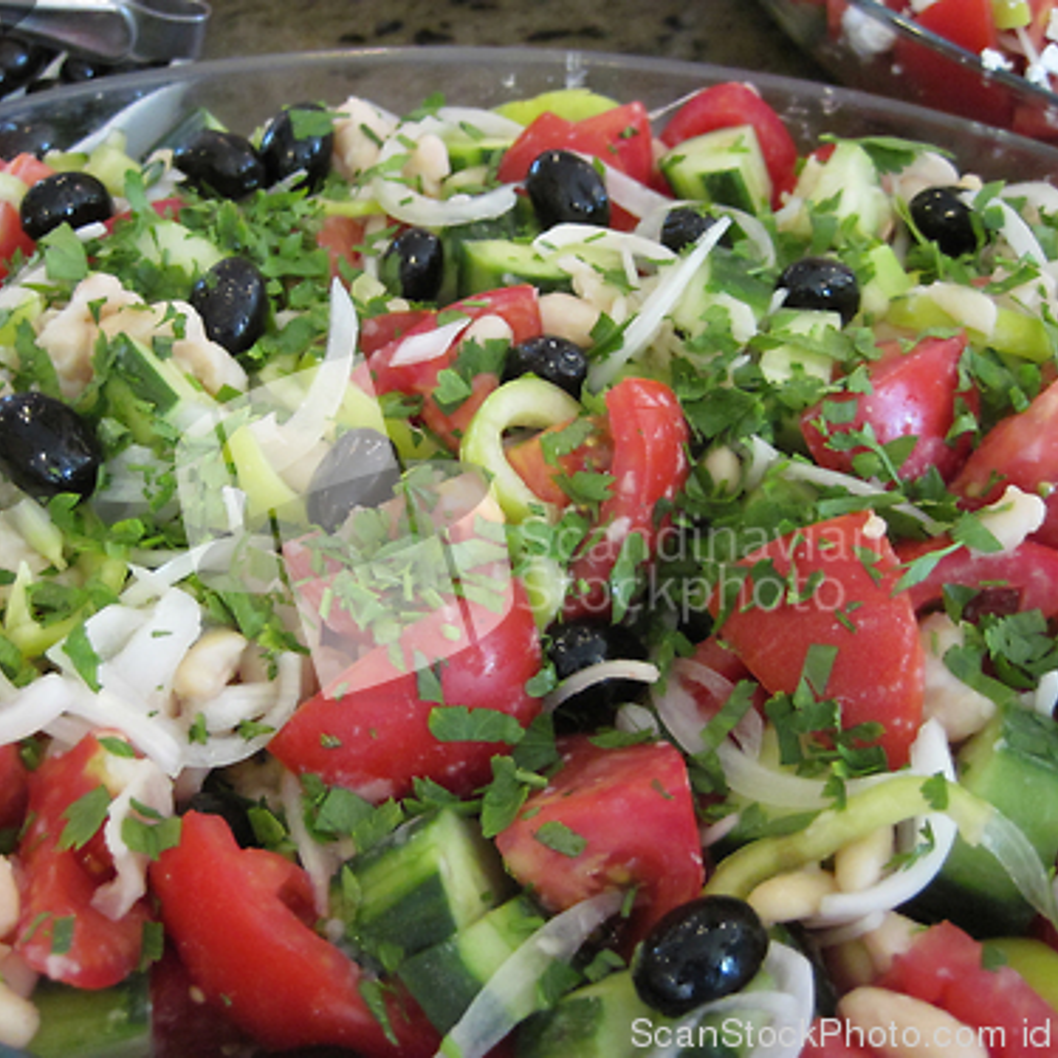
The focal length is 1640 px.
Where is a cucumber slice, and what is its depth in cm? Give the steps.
Location: (421, 884)
Edges: (345, 921), (495, 850)
Span in pixels = sqrt((495 - 345)^2 + (921 - 850)^2) = 166 px
Real span: about 2.6 cm
Distance = focal length * real span / span in pixels = 1640 * 2.6 / 166 = 25.7 cm
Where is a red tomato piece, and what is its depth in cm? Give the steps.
Location: (399, 712)
Edges: (297, 771), (537, 641)
Span in pixels = sqrt((537 - 297)^2 + (771 - 641)^2) = 273 px
Real span: about 4.6 cm
Distance = focal length * real span / span in pixels = 1640 * 4.6 / 273 = 27.6 cm
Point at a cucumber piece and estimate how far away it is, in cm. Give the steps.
Location: (1028, 799)
Edges: (969, 929), (1045, 718)
Span in pixels = sqrt((1045 - 969)^2 + (929 - 718)^2) = 224 px
Real span: about 3.6 cm
Distance = focal length * real span / span in pixels = 1640 * 3.6 / 224 = 26.4 cm
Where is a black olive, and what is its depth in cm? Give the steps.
Location: (701, 955)
Edges: (639, 991), (757, 918)
Span in pixels = sqrt((757 - 639)^2 + (991 - 918)^2) = 139 px
Real span: about 2.1 cm
Distance = focal length * real span / span in pixels = 1640 * 2.1 / 139 = 24.8 cm
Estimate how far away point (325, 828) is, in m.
0.268
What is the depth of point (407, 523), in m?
0.293
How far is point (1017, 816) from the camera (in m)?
0.264
